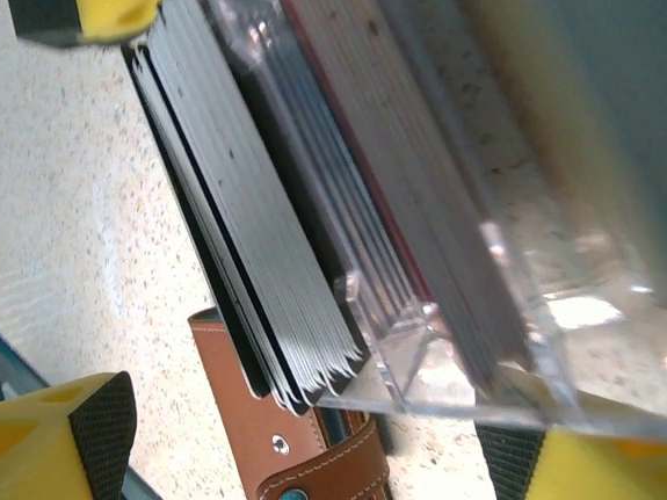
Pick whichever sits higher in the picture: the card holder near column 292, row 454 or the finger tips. the finger tips
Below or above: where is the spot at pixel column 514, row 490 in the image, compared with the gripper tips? below
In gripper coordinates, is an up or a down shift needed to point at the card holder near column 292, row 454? down
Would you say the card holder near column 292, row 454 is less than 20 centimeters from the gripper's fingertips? yes
